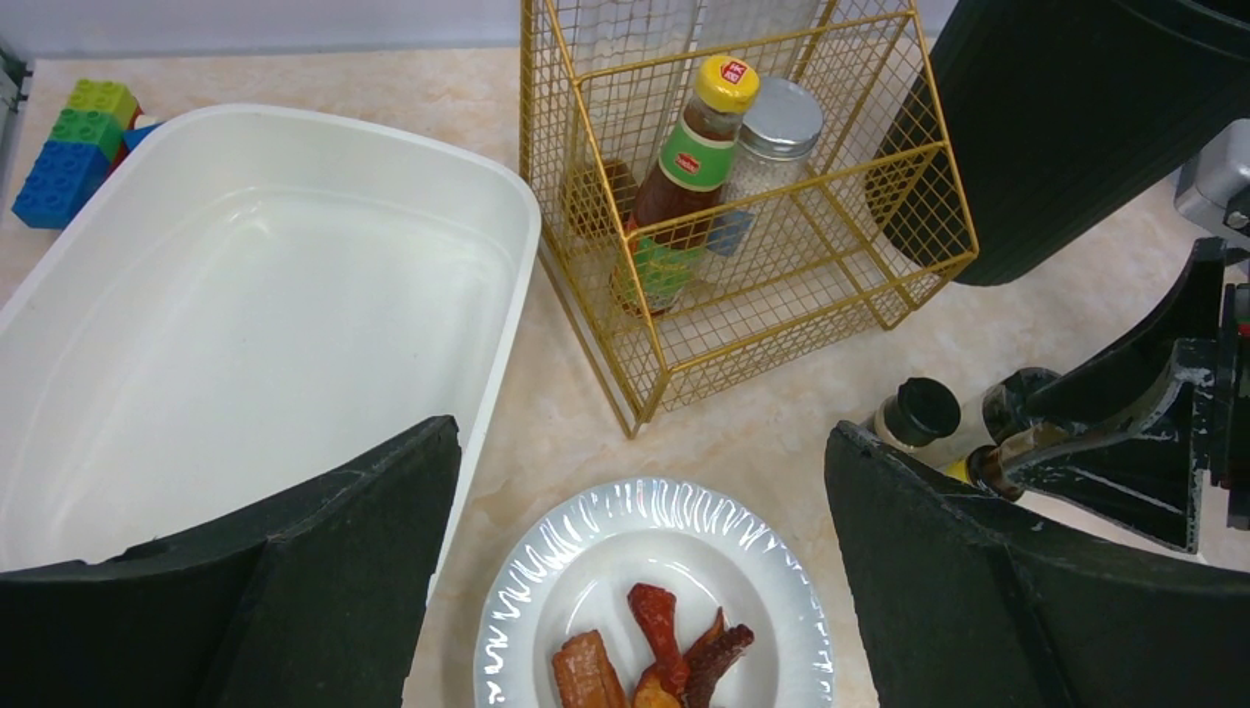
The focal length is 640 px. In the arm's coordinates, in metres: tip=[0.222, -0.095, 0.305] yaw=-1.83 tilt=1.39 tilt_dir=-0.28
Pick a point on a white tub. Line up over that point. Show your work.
White tub: pixel (251, 295)
Spot straight below the gripper: (566, 610)
Gap right in the image ≈ -0.243 m
Gap up in the image ≈ 0.210 m
Image right, in the arm's axes = (cos(yaw), sin(yaw)) = (cos(-1.83), sin(-1.83)) = (-0.256, -0.967)
Image up, in the arm's axes = (-sin(yaw), cos(yaw)) = (0.967, -0.256)
Move = gap right × image right + gap up × image up = -0.243 × (-0.256, -0.967) + 0.210 × (0.967, -0.256) = (0.265, 0.181) m
New position = tip + move = (0.222, -0.095) + (0.265, 0.181) = (0.487, 0.086) m
Length of the move = √(0.265² + 0.181²) = 0.321 m
Already lined up (within 0.02 m)? 0.321 ≥ 0.02, so no
